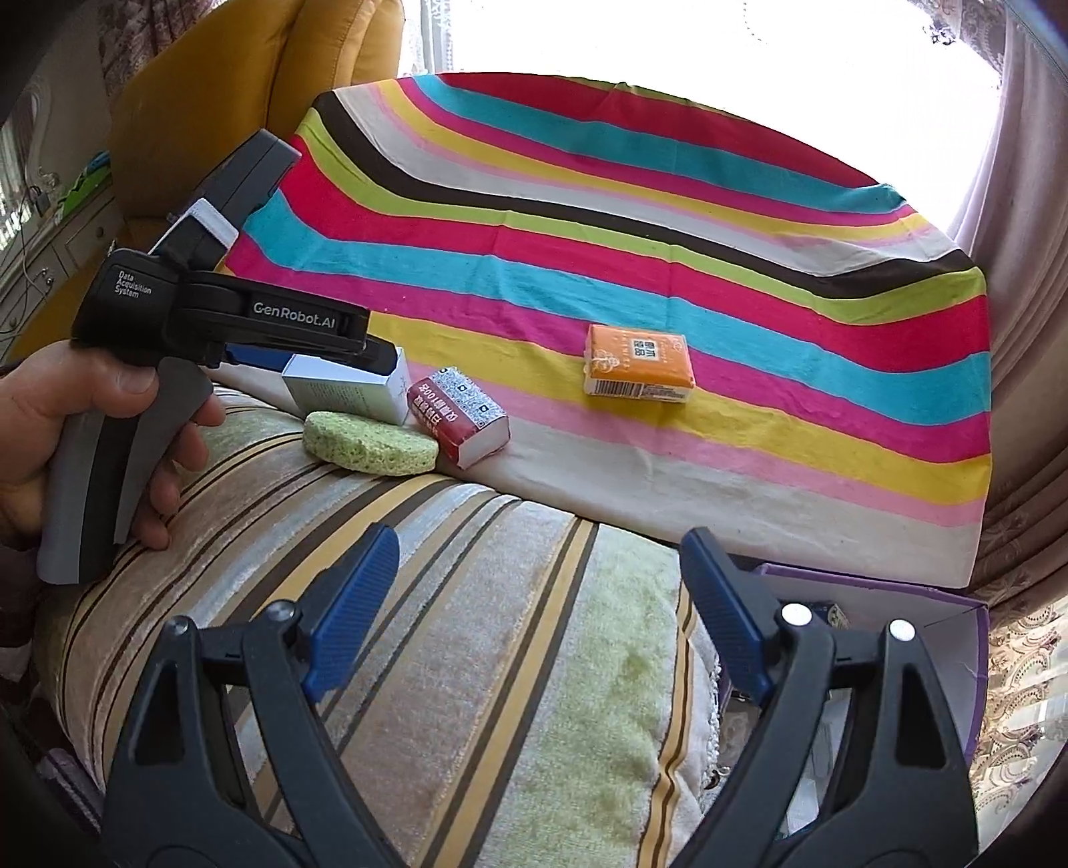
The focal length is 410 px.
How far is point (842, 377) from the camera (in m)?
0.32
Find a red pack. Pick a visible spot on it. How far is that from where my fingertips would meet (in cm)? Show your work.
Where the fingertips would meet: at (544, 528), depth ≈ 12.9 cm
Red pack: at (468, 423), depth ≈ 23.4 cm
Ahead = object depth − fingertip depth = 23.4 − 12.9 = 10.5 cm
Right of the fingertips ≈ -4.3 cm
Down from the fingertips ≈ -3.2 cm
Straight-line distance = √(ahead² + right² + down²) = √(10.5² + (-4.3)² + (-3.2)²) = 11.8 cm
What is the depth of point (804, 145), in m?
0.45
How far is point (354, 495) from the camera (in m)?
0.17
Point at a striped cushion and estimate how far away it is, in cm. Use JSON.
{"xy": [528, 706], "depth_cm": 10.7}
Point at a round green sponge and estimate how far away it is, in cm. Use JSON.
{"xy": [361, 444], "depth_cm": 18.5}
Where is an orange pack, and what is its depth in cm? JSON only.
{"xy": [628, 362], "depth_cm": 27.3}
